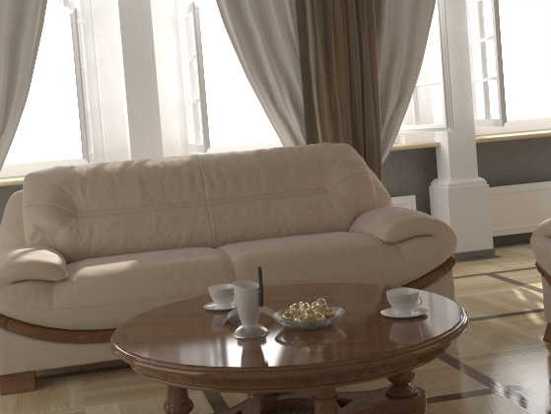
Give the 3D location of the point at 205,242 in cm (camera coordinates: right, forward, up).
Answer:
(-35, 432, -18)

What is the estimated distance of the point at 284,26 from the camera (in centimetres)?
519

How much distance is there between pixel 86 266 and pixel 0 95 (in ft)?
4.96

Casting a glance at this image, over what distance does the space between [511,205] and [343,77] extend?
183 cm

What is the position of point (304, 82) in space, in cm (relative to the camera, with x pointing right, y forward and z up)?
(17, 518, 74)

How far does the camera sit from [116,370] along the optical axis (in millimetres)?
3892

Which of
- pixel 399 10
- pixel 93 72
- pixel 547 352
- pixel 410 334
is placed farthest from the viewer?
pixel 93 72

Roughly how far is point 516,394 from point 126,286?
160 cm

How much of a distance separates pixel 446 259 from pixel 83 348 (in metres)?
1.67

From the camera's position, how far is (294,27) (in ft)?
17.1

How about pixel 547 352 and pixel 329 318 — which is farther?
pixel 547 352

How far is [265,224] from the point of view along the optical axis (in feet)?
14.3

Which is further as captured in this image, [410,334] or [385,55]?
[385,55]

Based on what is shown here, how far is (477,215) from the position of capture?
5.94 m

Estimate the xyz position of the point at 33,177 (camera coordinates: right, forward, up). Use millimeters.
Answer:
(-1212, 4319, 145)

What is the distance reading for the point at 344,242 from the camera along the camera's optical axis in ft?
13.2

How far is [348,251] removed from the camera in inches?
156

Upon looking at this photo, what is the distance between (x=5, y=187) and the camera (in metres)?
5.56

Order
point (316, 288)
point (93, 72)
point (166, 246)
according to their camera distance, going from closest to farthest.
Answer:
point (316, 288) < point (166, 246) < point (93, 72)

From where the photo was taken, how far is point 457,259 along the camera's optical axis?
19.4ft

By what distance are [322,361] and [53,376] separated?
187cm

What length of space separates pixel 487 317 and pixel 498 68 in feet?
6.67

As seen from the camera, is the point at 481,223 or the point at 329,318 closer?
the point at 329,318
